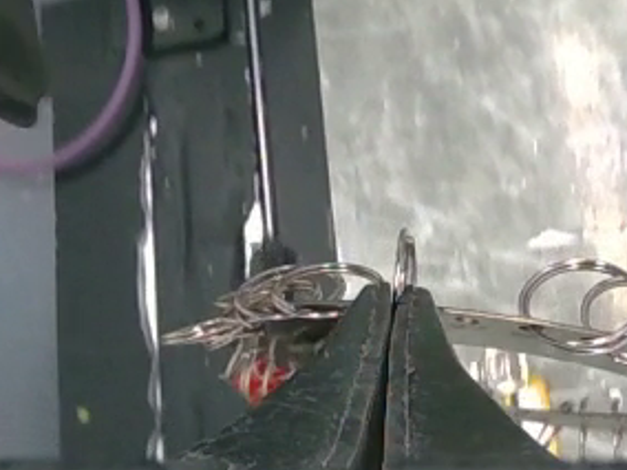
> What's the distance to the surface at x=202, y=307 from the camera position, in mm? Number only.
481
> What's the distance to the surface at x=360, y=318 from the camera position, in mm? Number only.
127
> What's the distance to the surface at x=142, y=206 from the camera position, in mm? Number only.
502
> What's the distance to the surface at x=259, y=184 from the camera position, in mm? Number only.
495
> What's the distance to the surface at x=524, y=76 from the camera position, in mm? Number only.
475
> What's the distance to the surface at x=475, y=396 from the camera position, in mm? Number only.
95
